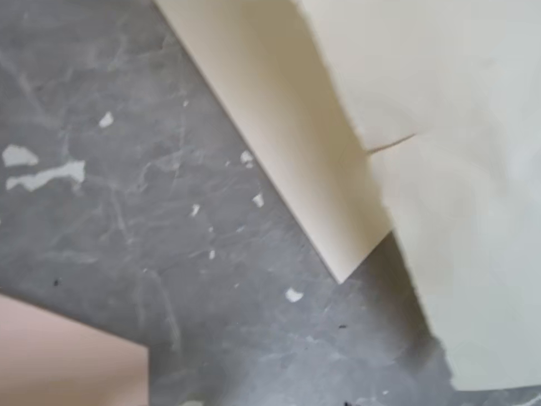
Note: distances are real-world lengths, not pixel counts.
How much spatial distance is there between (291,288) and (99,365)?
73 mm

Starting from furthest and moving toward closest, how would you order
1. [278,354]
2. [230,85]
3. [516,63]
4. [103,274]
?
1. [230,85]
2. [278,354]
3. [103,274]
4. [516,63]

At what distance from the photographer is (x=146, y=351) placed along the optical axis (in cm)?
11.7

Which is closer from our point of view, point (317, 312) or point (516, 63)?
point (516, 63)

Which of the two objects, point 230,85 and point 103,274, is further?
point 230,85

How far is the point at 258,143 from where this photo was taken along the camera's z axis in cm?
15.8

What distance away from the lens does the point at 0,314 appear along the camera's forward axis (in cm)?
10.2

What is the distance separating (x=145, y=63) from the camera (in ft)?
0.475

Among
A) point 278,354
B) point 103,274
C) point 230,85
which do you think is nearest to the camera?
point 103,274

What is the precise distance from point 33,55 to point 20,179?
4.3cm

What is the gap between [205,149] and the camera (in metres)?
0.146

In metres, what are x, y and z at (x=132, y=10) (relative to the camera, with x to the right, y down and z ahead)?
(-0.056, -0.072, 0.149)

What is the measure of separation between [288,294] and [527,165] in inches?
3.37

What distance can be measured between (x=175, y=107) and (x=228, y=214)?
1.76 inches

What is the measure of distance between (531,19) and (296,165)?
9.3 centimetres

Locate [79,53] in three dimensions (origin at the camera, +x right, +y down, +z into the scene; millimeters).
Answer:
(-71, -51, 134)

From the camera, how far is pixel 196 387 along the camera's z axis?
0.398 ft

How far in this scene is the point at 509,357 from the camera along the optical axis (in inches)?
5.60

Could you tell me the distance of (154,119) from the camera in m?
0.140

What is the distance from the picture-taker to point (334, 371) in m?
0.147

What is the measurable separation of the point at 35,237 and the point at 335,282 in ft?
0.371

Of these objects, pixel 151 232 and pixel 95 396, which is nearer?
pixel 95 396

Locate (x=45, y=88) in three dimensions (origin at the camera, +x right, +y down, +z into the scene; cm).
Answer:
(-7.9, -3.7, 12.5)
